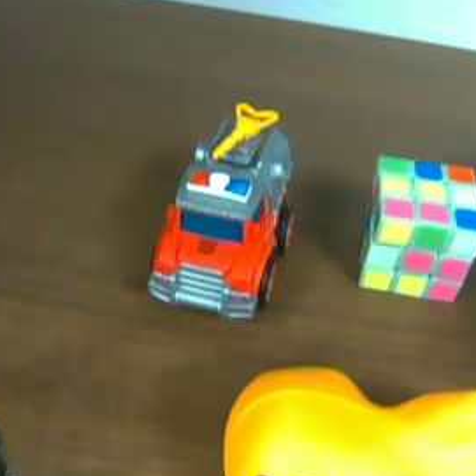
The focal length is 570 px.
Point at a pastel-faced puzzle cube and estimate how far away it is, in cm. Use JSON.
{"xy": [425, 227], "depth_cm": 29.4}
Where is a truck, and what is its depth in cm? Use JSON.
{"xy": [227, 223], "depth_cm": 27.2}
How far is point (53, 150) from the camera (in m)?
0.394
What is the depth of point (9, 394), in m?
0.261
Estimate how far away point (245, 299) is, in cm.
28.7
